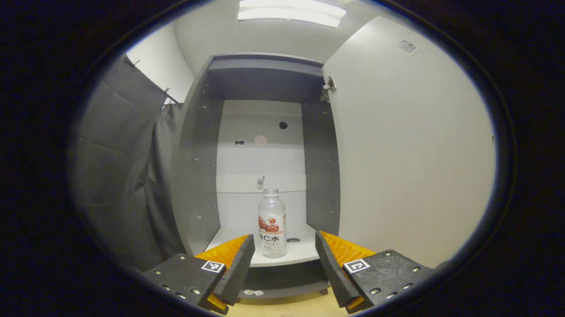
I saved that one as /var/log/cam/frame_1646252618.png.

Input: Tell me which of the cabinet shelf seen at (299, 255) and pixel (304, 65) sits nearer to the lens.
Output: the cabinet shelf seen at (299, 255)
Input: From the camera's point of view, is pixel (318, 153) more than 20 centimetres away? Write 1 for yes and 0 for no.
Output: 1
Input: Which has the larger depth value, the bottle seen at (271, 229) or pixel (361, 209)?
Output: the bottle seen at (271, 229)
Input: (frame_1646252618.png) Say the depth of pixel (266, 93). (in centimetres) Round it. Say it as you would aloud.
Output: fifty-four centimetres
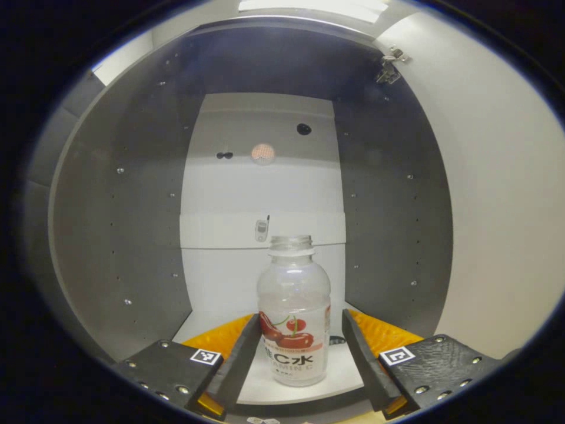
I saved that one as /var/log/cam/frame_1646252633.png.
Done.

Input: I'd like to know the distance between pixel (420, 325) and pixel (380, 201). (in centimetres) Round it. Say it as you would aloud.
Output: twenty-three centimetres
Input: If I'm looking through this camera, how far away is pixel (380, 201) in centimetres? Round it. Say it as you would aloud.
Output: twenty-eight centimetres
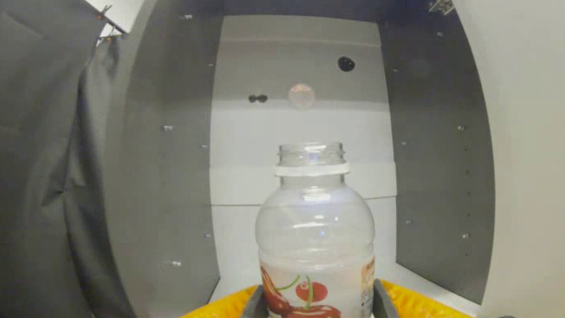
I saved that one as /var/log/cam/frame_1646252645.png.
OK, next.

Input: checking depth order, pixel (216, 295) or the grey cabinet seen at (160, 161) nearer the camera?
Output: the grey cabinet seen at (160, 161)
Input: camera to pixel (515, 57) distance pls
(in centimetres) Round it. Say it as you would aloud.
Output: sixteen centimetres
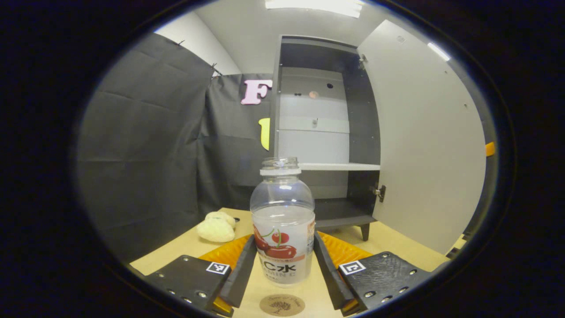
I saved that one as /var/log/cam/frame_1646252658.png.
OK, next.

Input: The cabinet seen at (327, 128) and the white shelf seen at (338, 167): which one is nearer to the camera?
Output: the white shelf
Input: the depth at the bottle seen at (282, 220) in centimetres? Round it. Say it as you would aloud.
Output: ten centimetres
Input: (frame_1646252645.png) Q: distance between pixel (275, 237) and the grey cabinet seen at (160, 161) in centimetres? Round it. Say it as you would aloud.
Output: nineteen centimetres
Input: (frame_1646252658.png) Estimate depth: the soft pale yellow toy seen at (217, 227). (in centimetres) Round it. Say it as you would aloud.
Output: forty-one centimetres
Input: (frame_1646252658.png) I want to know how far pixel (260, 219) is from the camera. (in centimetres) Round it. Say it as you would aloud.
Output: eleven centimetres
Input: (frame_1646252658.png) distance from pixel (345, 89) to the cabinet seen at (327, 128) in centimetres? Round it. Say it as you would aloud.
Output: thirty-two centimetres
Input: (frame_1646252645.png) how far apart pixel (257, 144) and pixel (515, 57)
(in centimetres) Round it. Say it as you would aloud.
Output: forty-four centimetres
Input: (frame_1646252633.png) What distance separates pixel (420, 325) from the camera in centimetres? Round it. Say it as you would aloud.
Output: fifteen centimetres
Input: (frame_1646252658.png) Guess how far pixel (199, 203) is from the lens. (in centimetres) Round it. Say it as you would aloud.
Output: ninety-six centimetres
